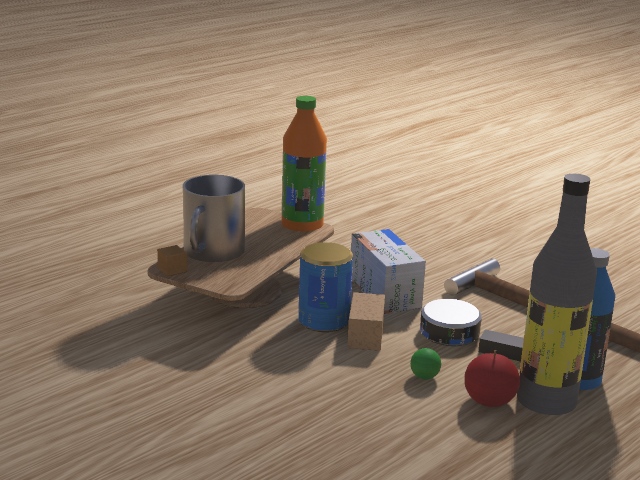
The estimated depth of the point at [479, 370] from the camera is 4.4ft.
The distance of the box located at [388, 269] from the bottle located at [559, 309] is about 1.1ft.
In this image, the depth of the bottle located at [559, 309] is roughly 4.2ft.
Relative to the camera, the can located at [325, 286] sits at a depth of 4.9ft.
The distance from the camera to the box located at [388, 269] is 5.1ft.
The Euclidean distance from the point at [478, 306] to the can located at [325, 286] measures 0.9ft.
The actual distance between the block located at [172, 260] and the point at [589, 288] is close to 1.9ft.
